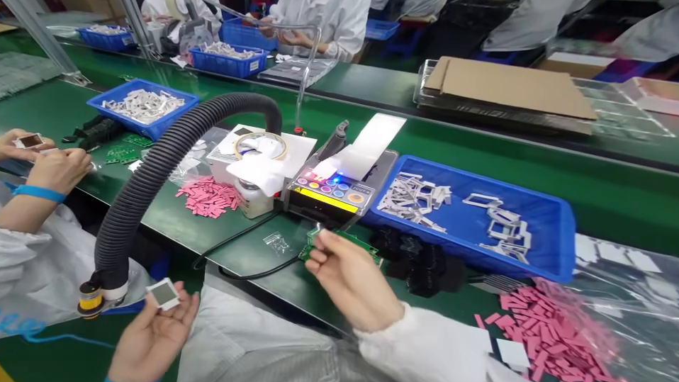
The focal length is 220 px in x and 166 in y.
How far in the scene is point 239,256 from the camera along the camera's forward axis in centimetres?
33.0

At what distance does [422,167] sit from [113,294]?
21.35 inches

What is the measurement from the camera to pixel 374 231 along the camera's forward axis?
42.4 cm

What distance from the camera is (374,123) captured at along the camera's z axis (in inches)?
10.33

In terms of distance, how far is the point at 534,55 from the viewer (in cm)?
318.0

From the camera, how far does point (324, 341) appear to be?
342mm

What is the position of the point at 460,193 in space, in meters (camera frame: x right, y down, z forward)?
(0.205, 0.007, 0.524)

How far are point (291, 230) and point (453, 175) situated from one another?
1.041 feet

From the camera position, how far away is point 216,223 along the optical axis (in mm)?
348

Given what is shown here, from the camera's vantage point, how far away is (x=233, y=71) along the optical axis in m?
0.678

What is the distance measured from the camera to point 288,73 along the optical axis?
0.755 meters

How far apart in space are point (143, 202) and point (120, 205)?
0.060 ft

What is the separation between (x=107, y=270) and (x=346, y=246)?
0.825 ft

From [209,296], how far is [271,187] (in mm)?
359

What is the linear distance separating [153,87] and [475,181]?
0.796 m

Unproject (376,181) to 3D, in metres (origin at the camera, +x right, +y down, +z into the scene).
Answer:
(0.043, -0.016, 0.332)

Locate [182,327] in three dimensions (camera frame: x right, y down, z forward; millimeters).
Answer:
(-188, 230, 225)

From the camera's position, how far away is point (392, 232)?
41.3cm
